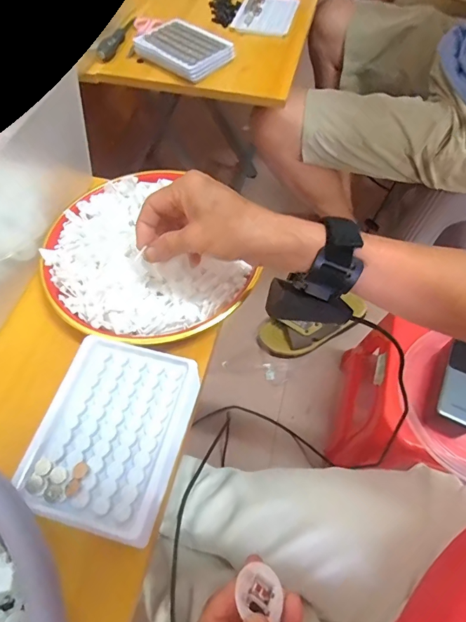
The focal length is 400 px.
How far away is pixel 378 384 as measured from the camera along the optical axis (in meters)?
0.629

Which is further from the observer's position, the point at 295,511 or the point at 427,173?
the point at 427,173

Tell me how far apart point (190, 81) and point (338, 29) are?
412 millimetres

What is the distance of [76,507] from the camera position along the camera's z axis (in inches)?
10.47

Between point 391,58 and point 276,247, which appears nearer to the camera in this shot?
point 276,247

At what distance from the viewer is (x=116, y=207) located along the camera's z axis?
42.2 centimetres

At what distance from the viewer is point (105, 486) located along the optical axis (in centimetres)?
27.5

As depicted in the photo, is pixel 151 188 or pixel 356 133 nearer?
pixel 151 188

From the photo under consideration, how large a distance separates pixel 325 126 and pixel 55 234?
1.591ft

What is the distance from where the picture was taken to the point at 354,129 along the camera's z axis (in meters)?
0.661

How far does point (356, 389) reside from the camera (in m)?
0.808

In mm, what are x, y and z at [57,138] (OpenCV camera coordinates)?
(-197, -193, 447)

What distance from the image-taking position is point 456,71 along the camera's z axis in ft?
2.147

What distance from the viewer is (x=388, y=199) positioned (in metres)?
1.088

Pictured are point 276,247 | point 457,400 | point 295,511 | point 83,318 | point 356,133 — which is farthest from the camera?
point 356,133

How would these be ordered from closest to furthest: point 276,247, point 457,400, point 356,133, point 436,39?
point 276,247 < point 457,400 < point 356,133 < point 436,39

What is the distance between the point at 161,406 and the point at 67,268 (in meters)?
0.176

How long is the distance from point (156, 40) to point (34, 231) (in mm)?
395

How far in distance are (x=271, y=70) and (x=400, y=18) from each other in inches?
13.11

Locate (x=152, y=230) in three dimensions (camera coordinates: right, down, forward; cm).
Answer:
(-6.8, -6.8, 33.6)

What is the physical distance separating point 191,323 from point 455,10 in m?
0.929

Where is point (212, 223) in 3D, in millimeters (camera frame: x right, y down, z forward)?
(-16, -66, 299)

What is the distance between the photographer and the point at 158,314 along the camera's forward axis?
1.212 ft
